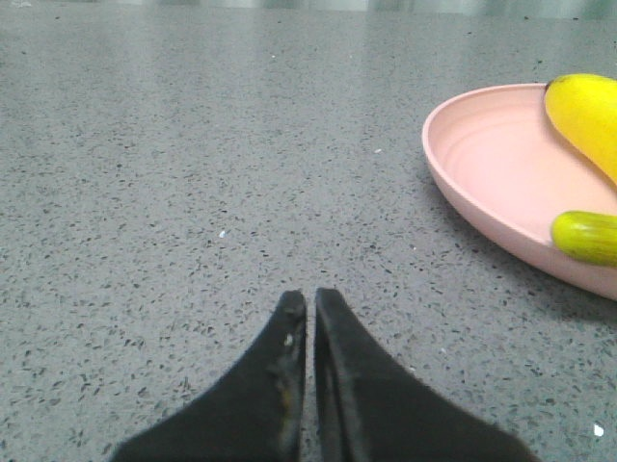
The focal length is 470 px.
the plate at (493, 164) relative offset (hand frame): Right by 4.3 in, up by 0.1 in and forward by 6.6 in
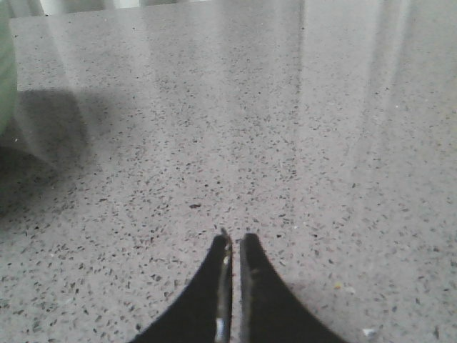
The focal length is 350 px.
the bowl at (5, 79) relative offset (hand frame): Left by 5.0 in, up by 1.8 in and forward by 4.3 in
